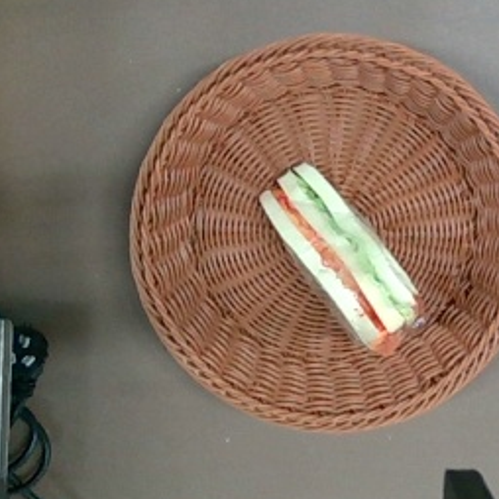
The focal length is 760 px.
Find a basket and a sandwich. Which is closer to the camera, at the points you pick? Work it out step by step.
Basket: at (211, 293), depth ≈ 59.5 cm
Sandwich: at (340, 258), depth ≈ 51.2 cm
Depths: 51.2 < 59.5
Closer to the camera: sandwich
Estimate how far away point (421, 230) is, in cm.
59.1
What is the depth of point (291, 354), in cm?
60.0
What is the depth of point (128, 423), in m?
0.627
